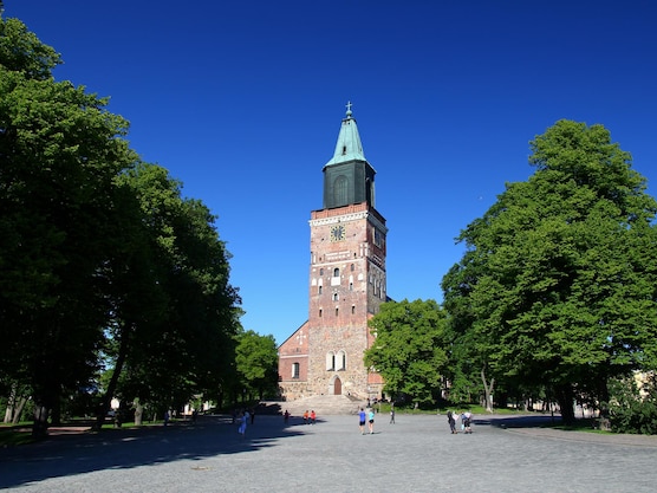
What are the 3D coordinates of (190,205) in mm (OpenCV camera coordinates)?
(-9366, -2813, 36854)

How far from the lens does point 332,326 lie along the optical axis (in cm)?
6550

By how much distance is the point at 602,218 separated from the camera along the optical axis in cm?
2571

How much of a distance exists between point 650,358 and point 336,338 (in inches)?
1759

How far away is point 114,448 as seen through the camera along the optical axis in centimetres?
2071

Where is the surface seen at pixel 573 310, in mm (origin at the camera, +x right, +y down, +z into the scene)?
(10756, 2800, 23687)

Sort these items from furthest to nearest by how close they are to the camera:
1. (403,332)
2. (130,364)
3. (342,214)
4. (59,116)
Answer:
(342,214), (403,332), (130,364), (59,116)

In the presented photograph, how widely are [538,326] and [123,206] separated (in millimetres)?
18464

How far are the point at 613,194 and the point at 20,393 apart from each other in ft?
139

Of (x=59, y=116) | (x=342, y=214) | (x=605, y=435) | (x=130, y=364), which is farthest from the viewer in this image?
(x=342, y=214)

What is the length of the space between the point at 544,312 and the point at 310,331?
146ft

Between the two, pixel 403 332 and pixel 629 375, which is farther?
pixel 403 332

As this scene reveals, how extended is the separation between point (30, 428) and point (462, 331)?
108 feet

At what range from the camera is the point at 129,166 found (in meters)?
26.7

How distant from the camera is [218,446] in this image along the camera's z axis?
21879mm

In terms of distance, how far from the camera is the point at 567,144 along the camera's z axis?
2834 centimetres

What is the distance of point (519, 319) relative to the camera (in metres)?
25.4

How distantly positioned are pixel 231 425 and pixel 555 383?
2257 cm

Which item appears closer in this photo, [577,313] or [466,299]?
[577,313]

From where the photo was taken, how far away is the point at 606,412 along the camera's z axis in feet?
81.8

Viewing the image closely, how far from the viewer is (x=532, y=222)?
27.2m

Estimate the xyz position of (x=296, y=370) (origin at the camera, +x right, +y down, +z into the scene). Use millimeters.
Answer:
(-4177, 15955, 69581)
